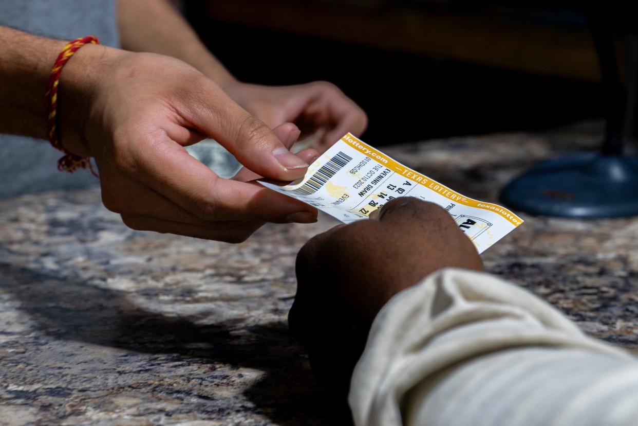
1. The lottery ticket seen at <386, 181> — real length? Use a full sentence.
Judging from the image, the lottery ticket seen at <386, 181> is about 4.8 inches long.
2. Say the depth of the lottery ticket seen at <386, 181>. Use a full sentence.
The depth of the lottery ticket seen at <386, 181> is 21.4 inches.
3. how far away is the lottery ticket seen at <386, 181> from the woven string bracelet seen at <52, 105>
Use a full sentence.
The actual distance between the woven string bracelet seen at <52, 105> and the lottery ticket seen at <386, 181> is close to 6.7 inches.
